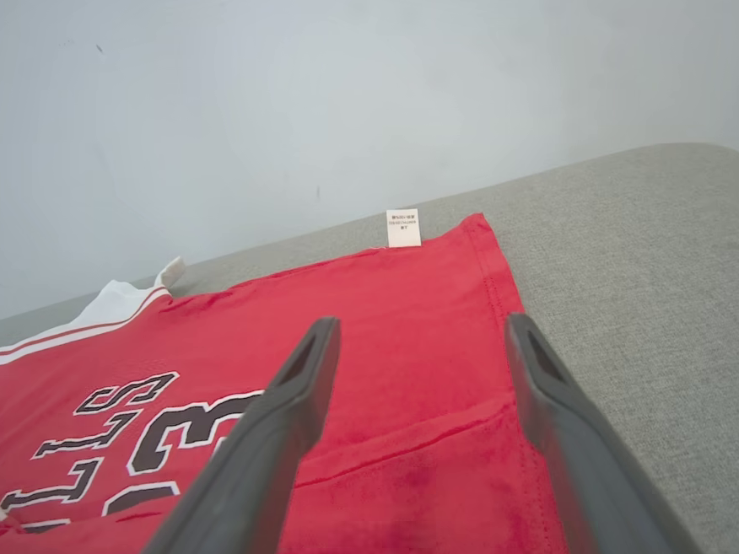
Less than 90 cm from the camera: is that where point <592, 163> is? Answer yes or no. Yes
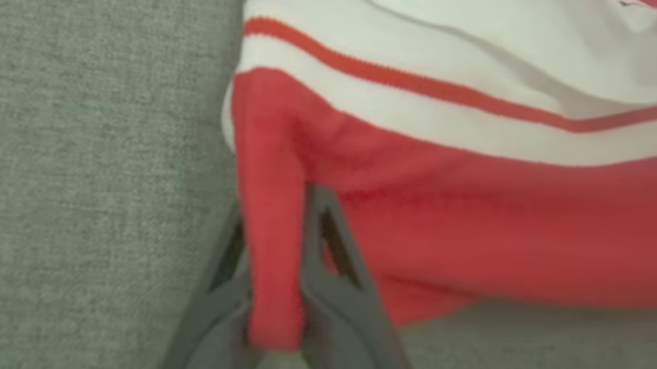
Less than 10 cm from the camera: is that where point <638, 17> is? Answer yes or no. No
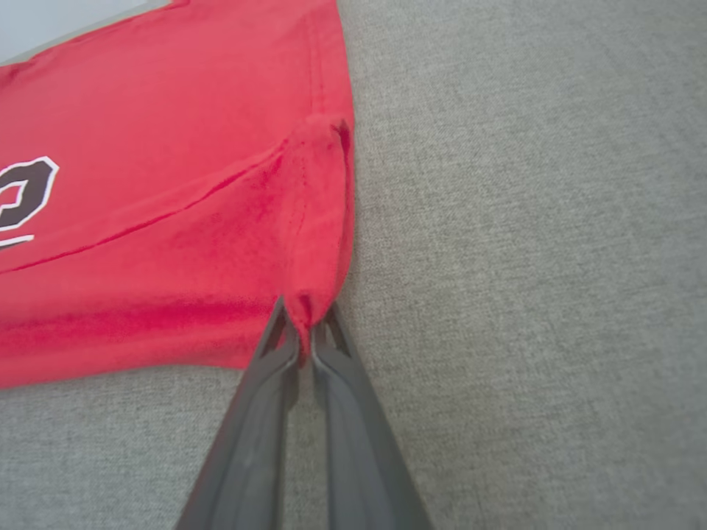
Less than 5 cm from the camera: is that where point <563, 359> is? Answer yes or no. No
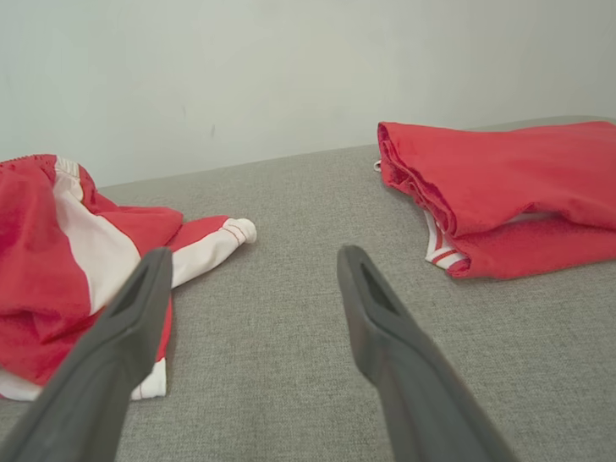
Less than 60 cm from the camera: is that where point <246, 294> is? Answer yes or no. Yes
